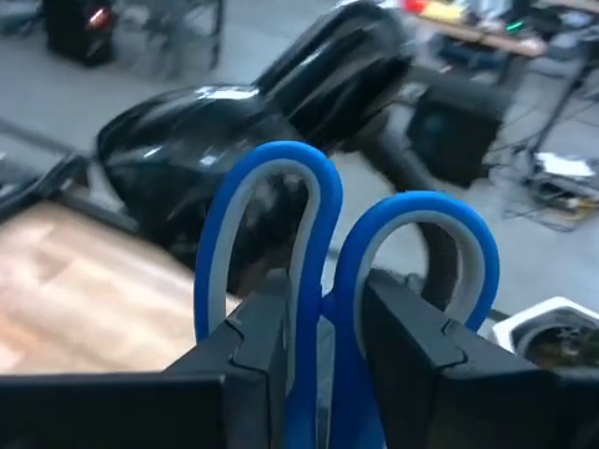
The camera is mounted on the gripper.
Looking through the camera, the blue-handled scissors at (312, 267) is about 10 centimetres away.
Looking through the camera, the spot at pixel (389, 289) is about 9 centimetres away.
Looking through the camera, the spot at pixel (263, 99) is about 20 centimetres away.
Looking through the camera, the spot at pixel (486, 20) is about 256 centimetres away.
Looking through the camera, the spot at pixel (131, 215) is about 18 centimetres away.
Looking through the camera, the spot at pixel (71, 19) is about 288 centimetres away.
